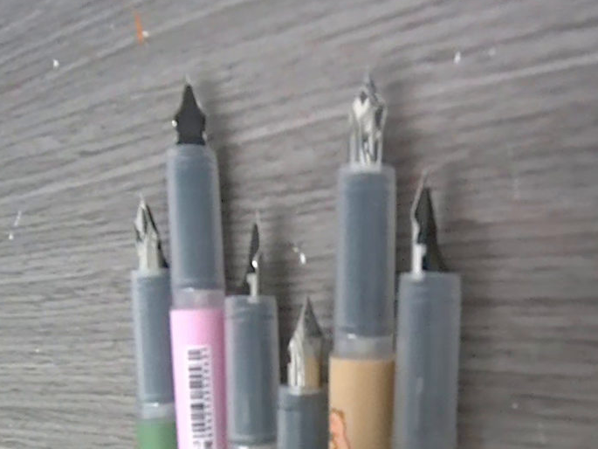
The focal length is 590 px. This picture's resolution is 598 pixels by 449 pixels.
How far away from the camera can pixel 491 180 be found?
0.319 feet

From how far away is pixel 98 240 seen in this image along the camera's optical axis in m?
0.155

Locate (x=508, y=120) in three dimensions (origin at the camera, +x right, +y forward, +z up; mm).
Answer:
(34, 97, 15)

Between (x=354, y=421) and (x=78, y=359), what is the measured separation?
90 mm

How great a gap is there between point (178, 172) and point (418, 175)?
0.161 ft

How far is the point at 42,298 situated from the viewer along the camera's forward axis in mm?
166

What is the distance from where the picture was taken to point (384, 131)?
11.0cm

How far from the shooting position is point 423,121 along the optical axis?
0.106 meters

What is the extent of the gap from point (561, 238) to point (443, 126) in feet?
0.091

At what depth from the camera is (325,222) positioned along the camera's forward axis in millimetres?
116

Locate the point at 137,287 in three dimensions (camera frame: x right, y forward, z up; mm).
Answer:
(-34, 129, -14)

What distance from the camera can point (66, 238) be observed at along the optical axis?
6.38 inches

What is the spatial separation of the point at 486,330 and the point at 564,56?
0.136 ft

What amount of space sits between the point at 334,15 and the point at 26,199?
10.1 cm

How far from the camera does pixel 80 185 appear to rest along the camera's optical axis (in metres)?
0.161

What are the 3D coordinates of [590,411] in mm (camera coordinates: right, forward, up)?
(45, 82, -27)

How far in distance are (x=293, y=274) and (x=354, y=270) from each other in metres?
0.023

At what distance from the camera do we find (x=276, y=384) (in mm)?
111
